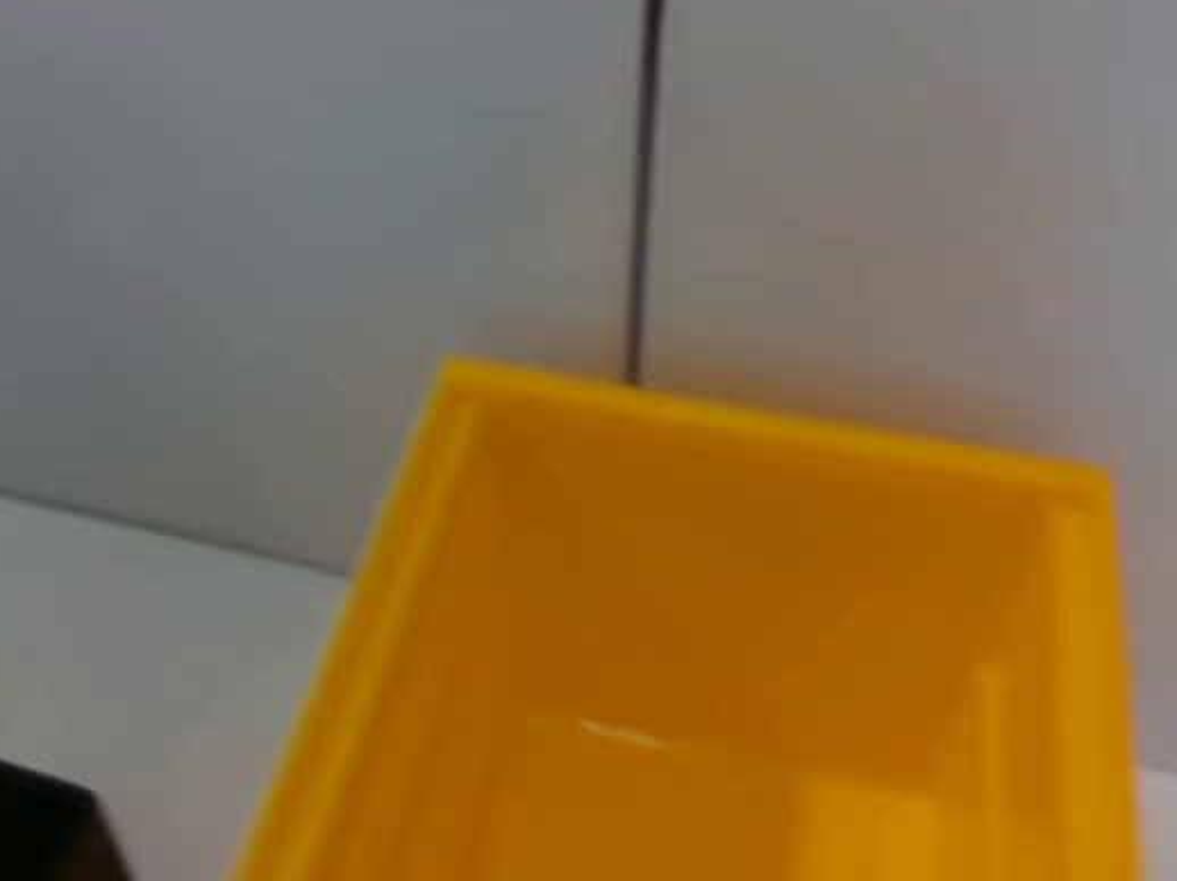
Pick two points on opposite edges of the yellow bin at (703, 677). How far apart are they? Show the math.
Physical span ≈ 15.0 cm
Edge pixels: (339, 621), (1121, 621)
Span in the image = 1121 - 339 = 782 px
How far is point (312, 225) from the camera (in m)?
0.321
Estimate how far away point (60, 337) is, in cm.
37.9
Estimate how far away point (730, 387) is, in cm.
31.9
